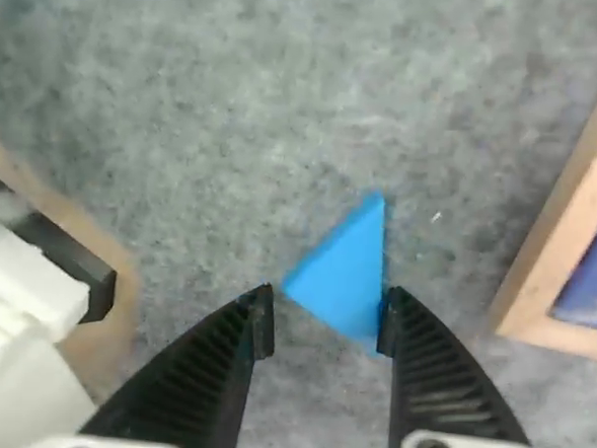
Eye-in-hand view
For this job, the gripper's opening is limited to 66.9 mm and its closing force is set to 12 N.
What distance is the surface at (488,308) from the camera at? 132 mm
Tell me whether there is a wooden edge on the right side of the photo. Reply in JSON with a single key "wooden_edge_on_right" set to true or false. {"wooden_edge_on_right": true}
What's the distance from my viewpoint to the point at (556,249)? 112 mm
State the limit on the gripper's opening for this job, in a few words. 66.9 mm
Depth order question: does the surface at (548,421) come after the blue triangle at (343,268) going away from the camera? yes
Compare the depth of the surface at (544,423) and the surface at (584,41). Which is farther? the surface at (544,423)
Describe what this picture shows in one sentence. A gripper's two dark fingers are on either side of a blue triangular piece on a mottled grey surface, with a wood-edged object on the right and a white and black object on the left.
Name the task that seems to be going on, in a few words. Picking up a blue triangular piece
